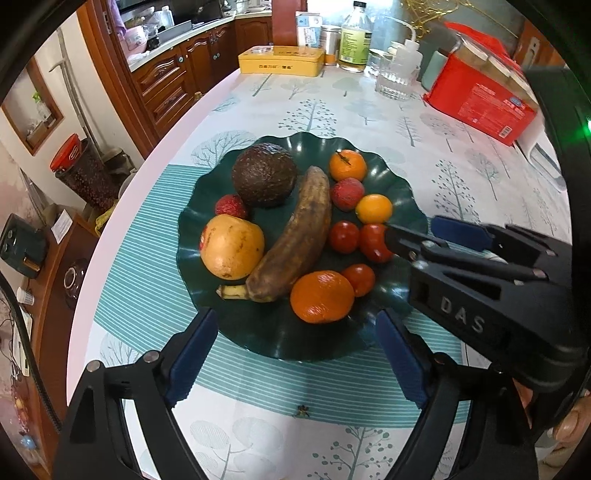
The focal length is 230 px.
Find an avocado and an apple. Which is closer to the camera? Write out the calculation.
Avocado: pixel (264, 174), depth ≈ 18.1 cm
Apple: pixel (231, 246), depth ≈ 15.7 cm
Depths: 15.7 < 18.1
Closer to the camera: apple
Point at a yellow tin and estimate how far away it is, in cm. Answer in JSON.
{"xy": [281, 61], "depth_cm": 35.9}
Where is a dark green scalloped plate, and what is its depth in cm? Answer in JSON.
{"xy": [403, 199], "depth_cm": 21.8}
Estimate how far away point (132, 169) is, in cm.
102.6
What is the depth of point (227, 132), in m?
0.292
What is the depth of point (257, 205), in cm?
20.7
